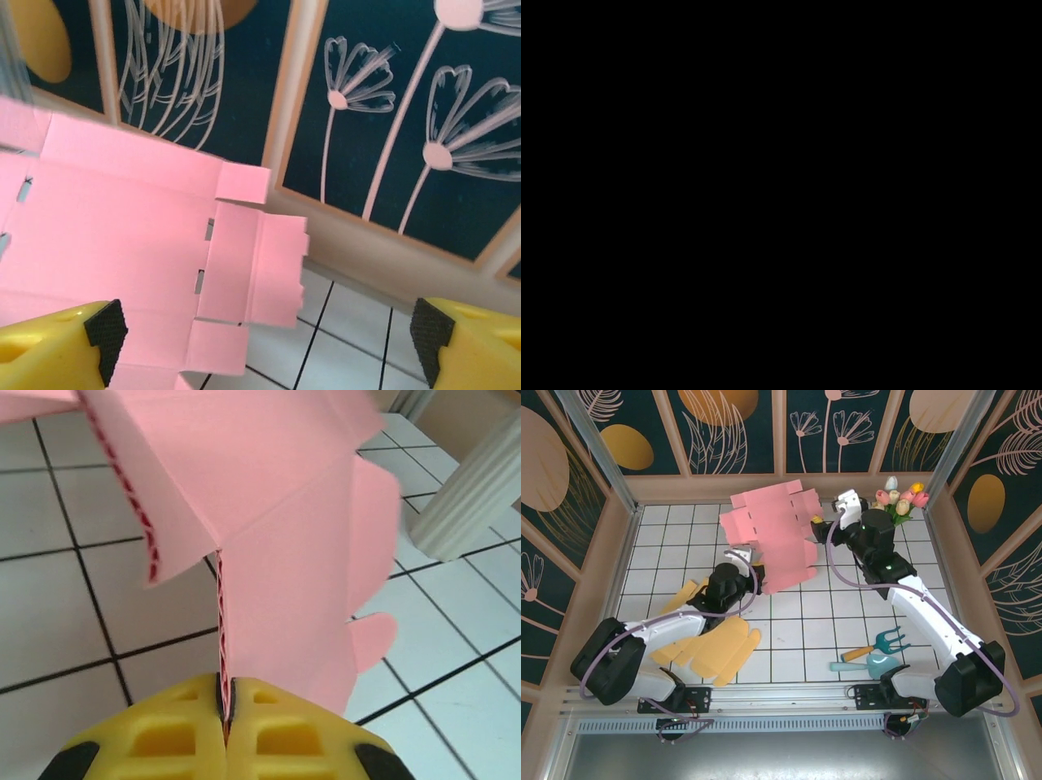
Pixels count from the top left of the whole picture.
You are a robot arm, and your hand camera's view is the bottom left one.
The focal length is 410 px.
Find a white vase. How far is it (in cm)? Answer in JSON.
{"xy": [483, 484], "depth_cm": 37.7}
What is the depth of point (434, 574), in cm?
42.4
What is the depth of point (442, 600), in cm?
39.9
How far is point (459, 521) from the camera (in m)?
0.404
